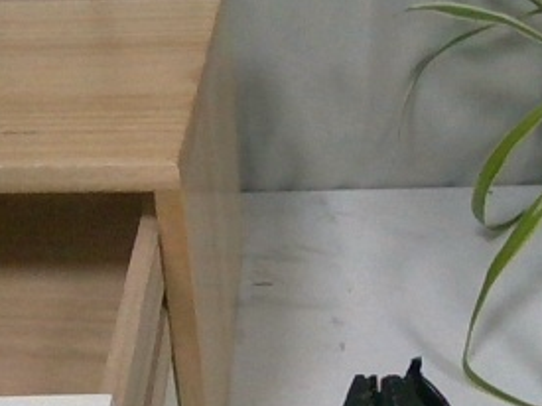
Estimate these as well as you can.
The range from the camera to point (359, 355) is 0.519 m.
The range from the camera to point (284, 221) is 0.665 m.
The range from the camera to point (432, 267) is 0.601 m.
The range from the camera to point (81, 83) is 0.366 m.
